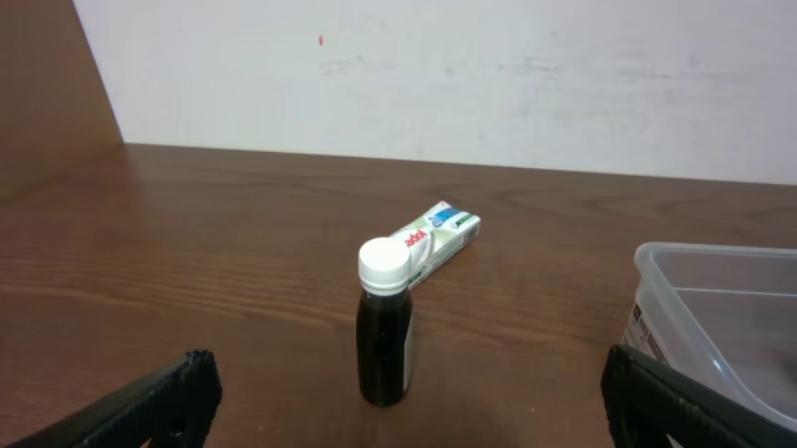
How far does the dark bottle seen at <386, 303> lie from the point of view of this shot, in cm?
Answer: 23.3 cm.
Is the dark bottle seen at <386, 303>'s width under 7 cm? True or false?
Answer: True.
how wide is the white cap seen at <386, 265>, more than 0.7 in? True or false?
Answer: True.
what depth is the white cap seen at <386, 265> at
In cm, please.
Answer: 22.6 cm.
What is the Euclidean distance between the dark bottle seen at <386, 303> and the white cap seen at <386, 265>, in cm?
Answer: 2.3 cm.
